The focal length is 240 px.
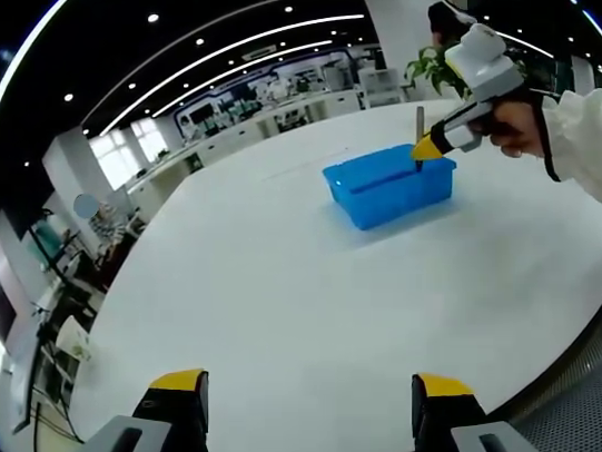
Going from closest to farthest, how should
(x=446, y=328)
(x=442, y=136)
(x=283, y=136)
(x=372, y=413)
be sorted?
(x=372, y=413) → (x=446, y=328) → (x=442, y=136) → (x=283, y=136)

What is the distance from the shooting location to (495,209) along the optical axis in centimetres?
24.0

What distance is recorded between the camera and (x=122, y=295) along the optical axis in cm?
38.7

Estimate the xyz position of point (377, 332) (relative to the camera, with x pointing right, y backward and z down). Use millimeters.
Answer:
(65, -177, 89)

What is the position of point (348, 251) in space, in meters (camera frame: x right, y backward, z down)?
(0.056, -0.271, 0.029)

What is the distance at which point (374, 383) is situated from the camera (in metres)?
0.142

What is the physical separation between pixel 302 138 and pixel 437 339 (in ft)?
2.647

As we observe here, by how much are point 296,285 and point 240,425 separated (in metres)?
0.159

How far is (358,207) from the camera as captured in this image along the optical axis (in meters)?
0.272

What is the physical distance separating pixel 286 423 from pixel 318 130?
0.898 meters

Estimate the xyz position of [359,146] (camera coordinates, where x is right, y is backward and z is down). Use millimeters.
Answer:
(148, -571, -209)

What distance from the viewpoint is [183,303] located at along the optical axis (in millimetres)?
295

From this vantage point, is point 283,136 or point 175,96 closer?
point 283,136

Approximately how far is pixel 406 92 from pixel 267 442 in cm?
322.3

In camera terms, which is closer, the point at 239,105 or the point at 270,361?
the point at 270,361

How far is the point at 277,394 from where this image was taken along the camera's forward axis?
15.8 cm

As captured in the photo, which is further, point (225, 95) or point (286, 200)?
point (225, 95)

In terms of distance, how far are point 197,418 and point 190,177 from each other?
3.749ft

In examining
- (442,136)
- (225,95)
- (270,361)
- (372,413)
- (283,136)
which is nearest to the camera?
(372,413)

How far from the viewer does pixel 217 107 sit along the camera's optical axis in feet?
15.893

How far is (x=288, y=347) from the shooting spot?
0.193m

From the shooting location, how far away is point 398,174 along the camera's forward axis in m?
0.377

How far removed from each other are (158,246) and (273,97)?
210.35 inches
